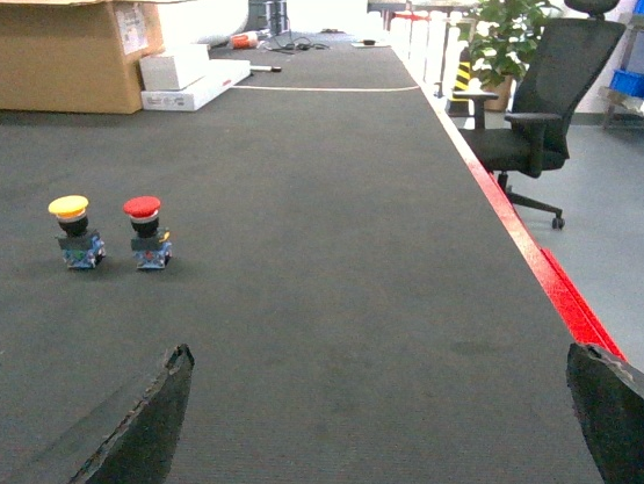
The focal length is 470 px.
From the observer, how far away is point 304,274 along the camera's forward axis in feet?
1.743

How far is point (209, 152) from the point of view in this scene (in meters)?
0.915

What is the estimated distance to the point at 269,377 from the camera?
15.25 inches

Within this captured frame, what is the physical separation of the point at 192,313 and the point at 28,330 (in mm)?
150

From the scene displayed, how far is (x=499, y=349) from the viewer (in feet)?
1.371

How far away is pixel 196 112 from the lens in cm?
117.5

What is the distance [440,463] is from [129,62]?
1.127 meters

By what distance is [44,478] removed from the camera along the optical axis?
0.209 ft

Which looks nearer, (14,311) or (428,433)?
(428,433)

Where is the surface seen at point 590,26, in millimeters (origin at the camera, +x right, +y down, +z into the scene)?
(1171, -944, 2031)

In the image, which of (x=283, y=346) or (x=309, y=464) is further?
(x=283, y=346)

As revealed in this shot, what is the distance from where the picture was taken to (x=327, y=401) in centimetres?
36.6

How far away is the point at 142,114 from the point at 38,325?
827mm

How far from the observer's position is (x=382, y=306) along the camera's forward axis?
18.78 inches

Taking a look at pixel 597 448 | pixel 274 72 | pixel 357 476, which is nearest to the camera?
pixel 597 448

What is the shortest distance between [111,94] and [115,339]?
88.2cm

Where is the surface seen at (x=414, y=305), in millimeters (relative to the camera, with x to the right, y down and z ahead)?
(96, 67, 480)

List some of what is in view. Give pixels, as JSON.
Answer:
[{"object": "black office chair", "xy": [535, 100]}]
